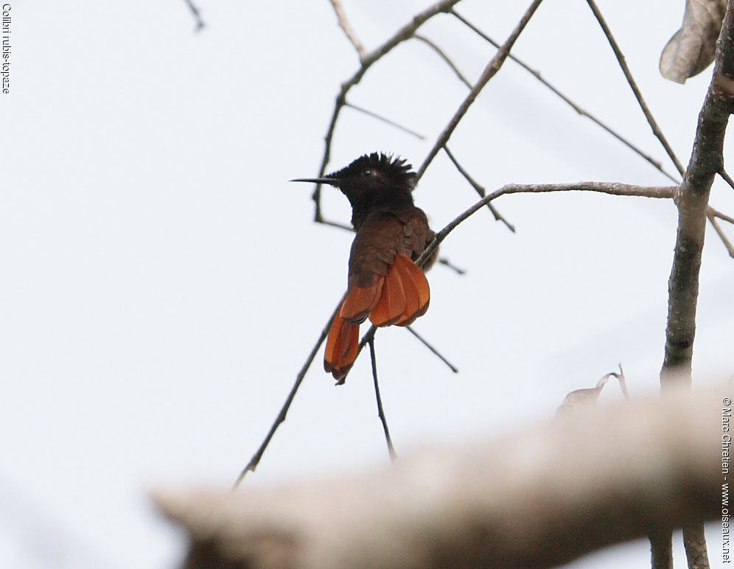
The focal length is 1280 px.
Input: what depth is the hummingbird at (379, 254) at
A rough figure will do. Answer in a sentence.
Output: The estimated depth of the hummingbird at (379, 254) from the camera is 41 cm.
